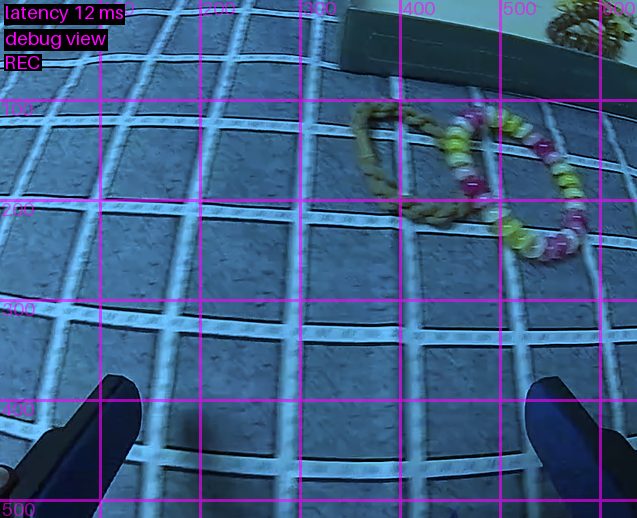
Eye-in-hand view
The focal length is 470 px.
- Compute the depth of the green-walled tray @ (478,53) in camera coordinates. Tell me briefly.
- About 7.4in from the camera.
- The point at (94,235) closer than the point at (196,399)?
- no
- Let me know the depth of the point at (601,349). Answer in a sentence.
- Its depth is about 5.9in.
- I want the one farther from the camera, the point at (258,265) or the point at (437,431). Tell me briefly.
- The point at (258,265), I'd say.
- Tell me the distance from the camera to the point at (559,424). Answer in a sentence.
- It's roughly 3.4in from the lens.
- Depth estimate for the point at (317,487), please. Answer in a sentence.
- It's about 4.9in away.
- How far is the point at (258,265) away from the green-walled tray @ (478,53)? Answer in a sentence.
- That's roughly 5.4in.
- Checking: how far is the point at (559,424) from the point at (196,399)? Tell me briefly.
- Estimated: 4.0in.
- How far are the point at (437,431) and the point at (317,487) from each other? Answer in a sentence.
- It comes to 1.6in.
